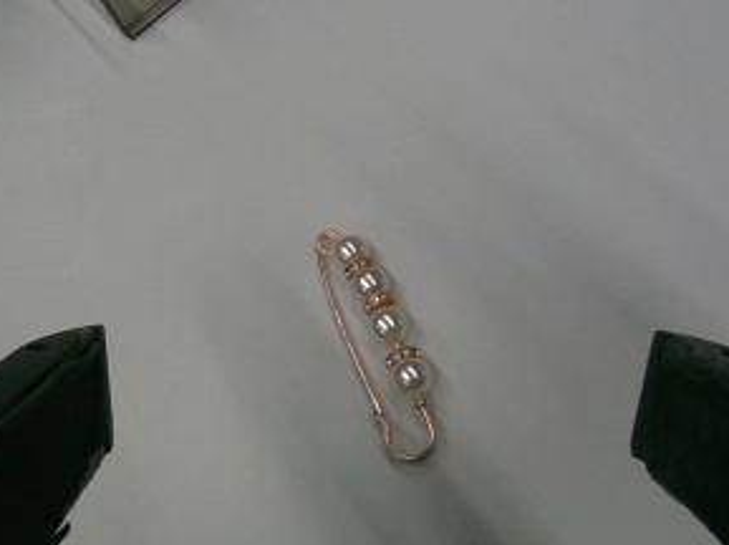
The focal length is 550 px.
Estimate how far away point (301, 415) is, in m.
0.161
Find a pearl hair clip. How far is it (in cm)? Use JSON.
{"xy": [344, 246], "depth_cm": 17.5}
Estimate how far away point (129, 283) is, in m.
0.189
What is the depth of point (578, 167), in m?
0.172
